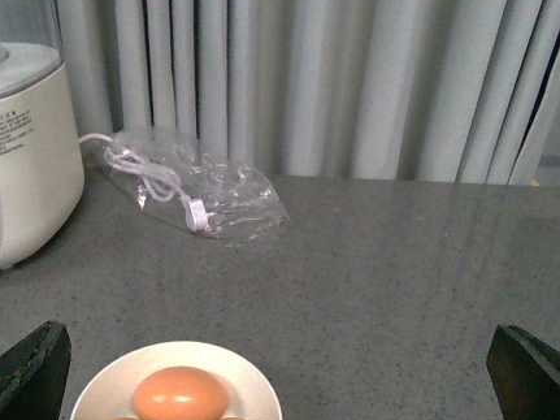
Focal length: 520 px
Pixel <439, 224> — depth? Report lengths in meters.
Pixel <439, 224> sits about 0.590 m away.
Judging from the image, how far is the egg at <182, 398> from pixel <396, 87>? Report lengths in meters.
It comes to 0.454 m.
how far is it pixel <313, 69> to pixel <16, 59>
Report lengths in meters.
My estimate is 0.324 m.
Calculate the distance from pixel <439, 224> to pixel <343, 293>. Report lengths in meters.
Approximately 0.181 m.
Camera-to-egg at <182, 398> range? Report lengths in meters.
Roughly 0.299 m from the viewpoint.
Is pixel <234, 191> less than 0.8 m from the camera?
yes
